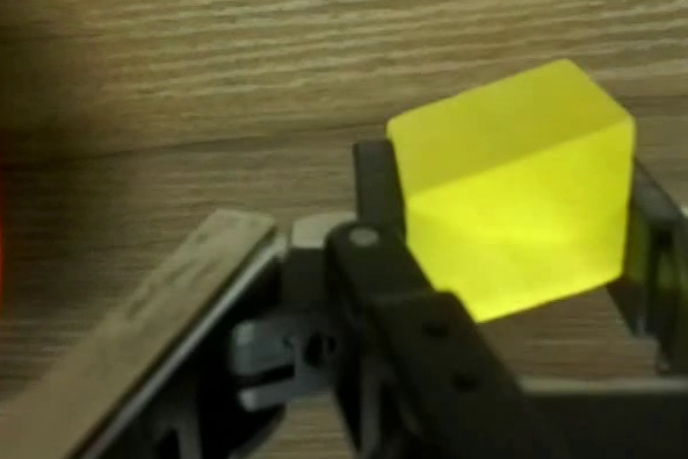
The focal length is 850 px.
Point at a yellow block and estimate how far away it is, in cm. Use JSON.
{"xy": [514, 152], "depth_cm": 13.7}
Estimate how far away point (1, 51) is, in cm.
23.1
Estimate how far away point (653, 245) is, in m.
0.13
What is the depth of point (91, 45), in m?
0.23
